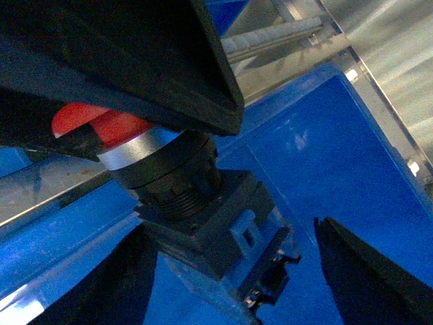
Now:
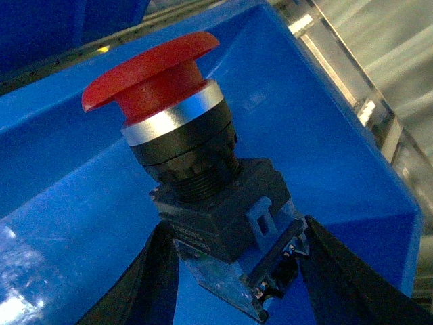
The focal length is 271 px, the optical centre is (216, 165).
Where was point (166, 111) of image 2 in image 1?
moved
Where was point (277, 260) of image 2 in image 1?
on the gripper
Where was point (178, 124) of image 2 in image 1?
moved
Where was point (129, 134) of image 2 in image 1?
moved
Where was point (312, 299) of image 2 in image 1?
on the gripper
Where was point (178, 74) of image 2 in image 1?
moved
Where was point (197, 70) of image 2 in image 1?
moved
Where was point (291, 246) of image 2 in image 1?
on the gripper
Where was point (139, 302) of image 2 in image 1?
on the gripper
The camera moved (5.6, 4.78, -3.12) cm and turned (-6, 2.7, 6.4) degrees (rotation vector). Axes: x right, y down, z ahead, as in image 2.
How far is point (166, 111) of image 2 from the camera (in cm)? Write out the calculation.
Match in image 1: it moved, so can't triangulate
Depth ≈ 6.7 cm
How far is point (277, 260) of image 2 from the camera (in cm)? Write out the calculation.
Match in image 1: it moves with the camera, so can't triangulate
Depth ≈ 8.1 cm
